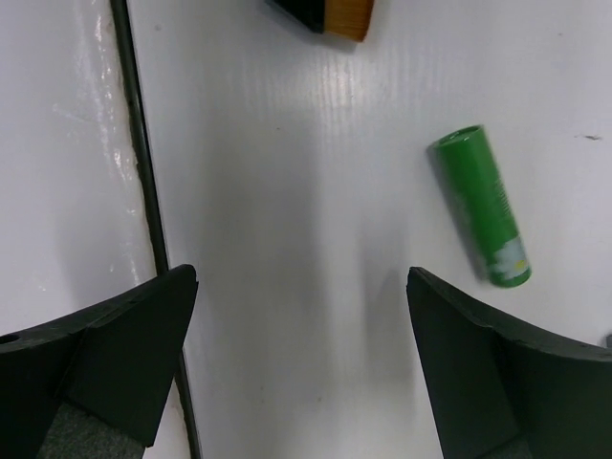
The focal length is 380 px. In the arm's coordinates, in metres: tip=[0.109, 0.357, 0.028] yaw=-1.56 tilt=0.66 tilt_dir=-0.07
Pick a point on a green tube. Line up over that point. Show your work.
Green tube: at (478, 204)
Going straight down, the gripper lands at: (299, 263)
Offset right in the image: about 0.070 m
Offset up in the image: about 0.027 m
Image right, in the arm's axes = (cos(yaw), sin(yaw)) = (cos(-1.56), sin(-1.56)) = (0.011, -1.000)
Image up, in the arm's axes = (-sin(yaw), cos(yaw)) = (1.000, 0.011)
Move = offset right * image right + offset up * image up = 0.070 * (0.011, -1.000) + 0.027 * (1.000, 0.011) = (0.028, -0.070) m
Goal = tip + move = (0.109, 0.357) + (0.028, -0.070) = (0.137, 0.287) m
Length of the move = sqrt(0.028^2 + (-0.070)^2) = 0.075 m
Lined up to begin with (within 0.02 m)? 0.075 >= 0.02, so no
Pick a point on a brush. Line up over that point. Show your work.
Brush: at (325, 14)
Going straight down, the gripper lands at: (299, 263)
Offset right in the image: about 0.009 m
Offset up in the image: about 0.093 m
Image right, in the arm's axes = (cos(yaw), sin(yaw)) = (cos(-1.56), sin(-1.56)) = (0.011, -1.000)
Image up, in the arm's axes = (-sin(yaw), cos(yaw)) = (1.000, 0.011)
Move = offset right * image right + offset up * image up = 0.009 * (0.011, -1.000) + 0.093 * (1.000, 0.011) = (0.093, -0.008) m
Goal = tip + move = (0.109, 0.357) + (0.093, -0.008) = (0.202, 0.349) m
Length of the move = sqrt(0.093^2 + (-0.008)^2) = 0.093 m
Lined up to begin with (within 0.02 m)? 0.093 >= 0.02, so no
